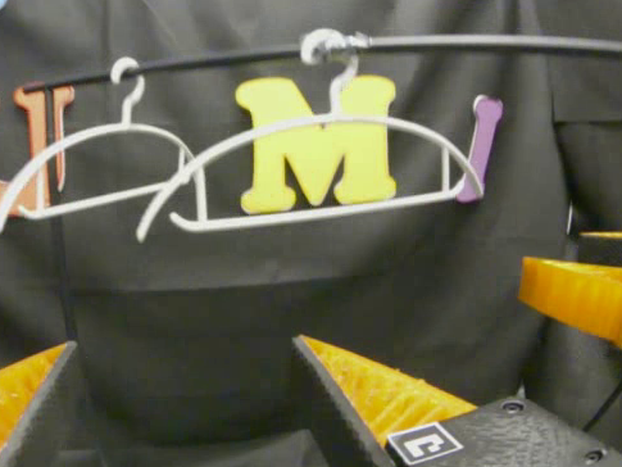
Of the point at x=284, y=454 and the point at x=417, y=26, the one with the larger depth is the point at x=284, y=454.
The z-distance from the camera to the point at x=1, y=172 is 60.9 centimeters.
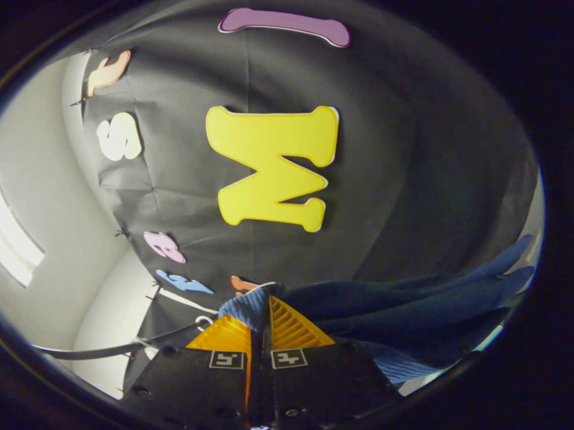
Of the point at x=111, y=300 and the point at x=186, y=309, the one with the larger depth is the point at x=111, y=300.
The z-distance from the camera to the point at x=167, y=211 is 57.8 centimeters.
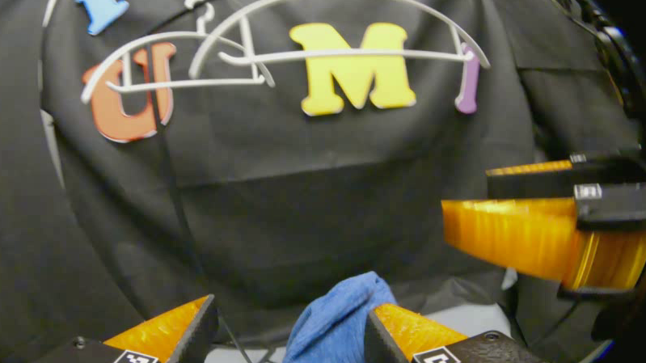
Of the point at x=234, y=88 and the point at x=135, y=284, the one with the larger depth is the point at x=135, y=284.
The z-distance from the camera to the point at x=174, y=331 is 8.0 centimeters.
